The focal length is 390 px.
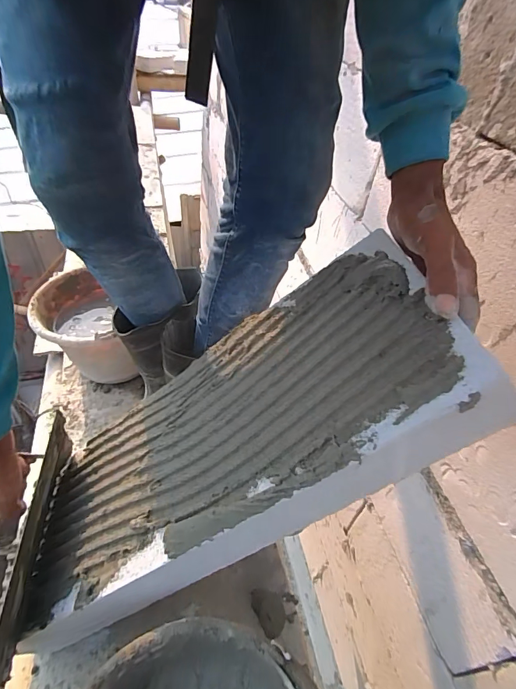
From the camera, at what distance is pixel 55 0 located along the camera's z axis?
1.027 feet

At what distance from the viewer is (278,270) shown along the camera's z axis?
18.73 inches

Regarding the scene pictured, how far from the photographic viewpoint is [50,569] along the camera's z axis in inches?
17.37

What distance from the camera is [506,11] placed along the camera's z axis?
15.39 inches

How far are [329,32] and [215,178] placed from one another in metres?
1.716

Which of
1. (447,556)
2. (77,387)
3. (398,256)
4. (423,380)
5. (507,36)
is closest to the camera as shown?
(423,380)

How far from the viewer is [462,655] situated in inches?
21.97

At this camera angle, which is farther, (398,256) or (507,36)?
(507,36)

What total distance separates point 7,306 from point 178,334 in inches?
9.41

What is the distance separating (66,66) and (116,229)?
0.462ft

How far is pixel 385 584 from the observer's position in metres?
0.751

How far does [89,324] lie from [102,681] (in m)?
0.567

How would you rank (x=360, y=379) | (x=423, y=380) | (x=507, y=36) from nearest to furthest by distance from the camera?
(x=423, y=380) < (x=360, y=379) < (x=507, y=36)

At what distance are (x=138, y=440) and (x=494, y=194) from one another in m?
0.485

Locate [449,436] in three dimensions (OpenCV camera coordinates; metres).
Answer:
(0.139, 0.067, 0.283)

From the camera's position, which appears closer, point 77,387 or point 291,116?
point 291,116

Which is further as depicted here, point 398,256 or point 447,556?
point 447,556

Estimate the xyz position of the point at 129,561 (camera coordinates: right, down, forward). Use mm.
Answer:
(-124, 208, 378)

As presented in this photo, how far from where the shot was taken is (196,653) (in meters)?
0.392

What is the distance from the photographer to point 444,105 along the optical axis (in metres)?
0.302

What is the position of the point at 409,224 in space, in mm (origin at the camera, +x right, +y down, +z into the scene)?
(126, -100, 323)

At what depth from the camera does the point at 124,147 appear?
15.33 inches

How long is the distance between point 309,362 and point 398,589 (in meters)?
0.597
